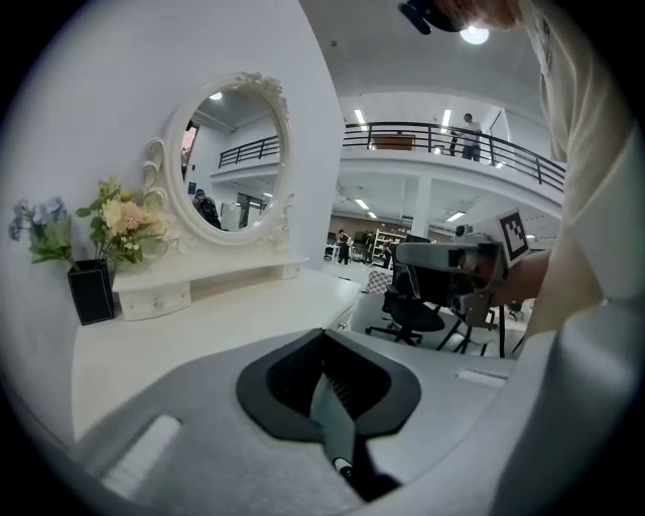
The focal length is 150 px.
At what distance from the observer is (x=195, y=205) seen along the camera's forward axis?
37.5 centimetres

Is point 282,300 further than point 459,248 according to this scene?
Yes

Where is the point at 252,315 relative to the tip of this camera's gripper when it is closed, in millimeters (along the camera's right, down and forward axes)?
(-193, 109, 265)

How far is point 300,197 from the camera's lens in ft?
2.769

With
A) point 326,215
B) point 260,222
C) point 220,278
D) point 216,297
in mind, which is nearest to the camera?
point 216,297

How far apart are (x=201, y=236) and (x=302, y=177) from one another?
2.067 feet

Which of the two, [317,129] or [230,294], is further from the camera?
[317,129]

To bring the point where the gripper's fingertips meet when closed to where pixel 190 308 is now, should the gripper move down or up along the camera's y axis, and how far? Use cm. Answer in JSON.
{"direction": "down", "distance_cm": 8.7}

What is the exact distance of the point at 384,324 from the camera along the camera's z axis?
1.795 metres

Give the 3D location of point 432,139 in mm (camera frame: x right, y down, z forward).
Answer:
(2277, -2377, 2222)

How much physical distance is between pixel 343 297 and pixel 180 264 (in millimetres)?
581

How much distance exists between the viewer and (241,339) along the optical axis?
0.283m

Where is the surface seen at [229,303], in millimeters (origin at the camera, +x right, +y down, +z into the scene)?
(-270, 141, 398)

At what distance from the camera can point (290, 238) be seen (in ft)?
2.753

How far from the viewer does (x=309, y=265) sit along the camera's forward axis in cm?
112.3

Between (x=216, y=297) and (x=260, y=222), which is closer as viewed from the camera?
(x=216, y=297)

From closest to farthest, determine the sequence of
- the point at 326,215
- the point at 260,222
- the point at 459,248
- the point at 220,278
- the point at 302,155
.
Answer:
the point at 459,248, the point at 220,278, the point at 260,222, the point at 302,155, the point at 326,215

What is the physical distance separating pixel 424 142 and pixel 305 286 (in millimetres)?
3683

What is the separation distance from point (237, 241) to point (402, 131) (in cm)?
384.3

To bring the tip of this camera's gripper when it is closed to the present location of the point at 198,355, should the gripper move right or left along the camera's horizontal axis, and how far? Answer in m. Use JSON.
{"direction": "left", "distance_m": 0.234}

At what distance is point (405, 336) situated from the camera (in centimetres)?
131.1

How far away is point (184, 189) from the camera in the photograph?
0.330 meters

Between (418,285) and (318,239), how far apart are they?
3.322 ft

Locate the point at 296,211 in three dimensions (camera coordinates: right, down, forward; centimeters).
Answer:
(-13.7, -25.5, 83.9)

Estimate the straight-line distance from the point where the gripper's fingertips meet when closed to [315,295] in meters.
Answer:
0.490

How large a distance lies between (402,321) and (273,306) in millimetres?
1137

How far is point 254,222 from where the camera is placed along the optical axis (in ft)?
2.051
